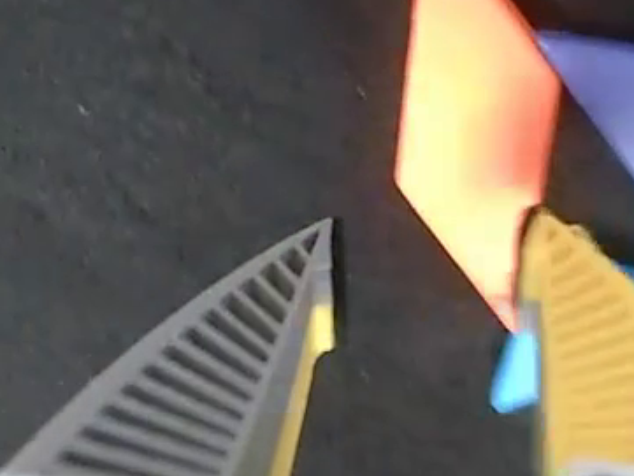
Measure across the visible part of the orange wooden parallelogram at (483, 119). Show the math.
Physical span ≈ 2.6 cm
Opposite edges: (401, 111), (555, 127)
Apparent span = √((555 - 401)² + (127 - 111)²) = 155 px
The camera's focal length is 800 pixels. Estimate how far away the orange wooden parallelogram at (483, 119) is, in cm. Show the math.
Distance = focal length · physical span / apparent span = 800 · 2.6 / 155 = 13.4 cm
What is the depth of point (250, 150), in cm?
14.1
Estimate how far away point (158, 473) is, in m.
0.080
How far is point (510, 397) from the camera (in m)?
0.147
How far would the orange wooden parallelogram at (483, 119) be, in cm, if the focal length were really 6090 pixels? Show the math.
Distance = focal length · physical span / apparent span = 6090 · 2.6 / 155 = 102.2 cm
